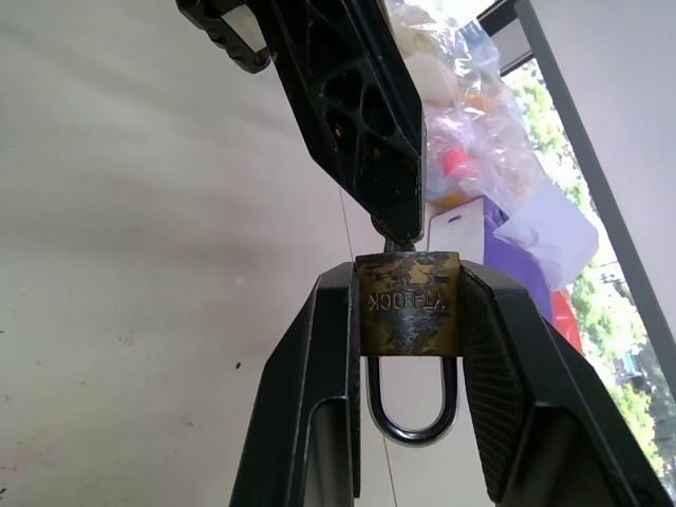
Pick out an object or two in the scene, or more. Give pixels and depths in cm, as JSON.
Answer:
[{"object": "key", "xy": [394, 243], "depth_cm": 10.9}, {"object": "brass padlock", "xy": [408, 301], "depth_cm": 9.3}]

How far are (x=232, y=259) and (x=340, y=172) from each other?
0.164 meters

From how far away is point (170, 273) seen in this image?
218 mm

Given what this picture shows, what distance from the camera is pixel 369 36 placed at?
8.6cm

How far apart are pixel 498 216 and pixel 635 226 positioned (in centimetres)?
31.7

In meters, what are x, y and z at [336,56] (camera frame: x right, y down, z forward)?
(0.000, -0.042, 0.090)

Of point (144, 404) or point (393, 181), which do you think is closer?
point (393, 181)

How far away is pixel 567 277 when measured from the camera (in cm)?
46.8

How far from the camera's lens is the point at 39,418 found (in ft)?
0.506

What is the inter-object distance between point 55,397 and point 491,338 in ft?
0.552

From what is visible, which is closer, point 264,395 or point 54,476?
point 264,395

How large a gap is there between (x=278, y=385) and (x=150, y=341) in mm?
155

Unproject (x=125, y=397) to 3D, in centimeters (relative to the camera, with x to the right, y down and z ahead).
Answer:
(-9.0, 6.3, 17.7)

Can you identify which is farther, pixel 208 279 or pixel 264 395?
pixel 208 279

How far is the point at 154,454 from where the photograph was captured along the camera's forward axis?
0.175 metres

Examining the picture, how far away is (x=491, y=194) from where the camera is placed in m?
0.465

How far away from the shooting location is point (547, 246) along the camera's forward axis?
0.449m

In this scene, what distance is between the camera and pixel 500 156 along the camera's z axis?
0.485 meters
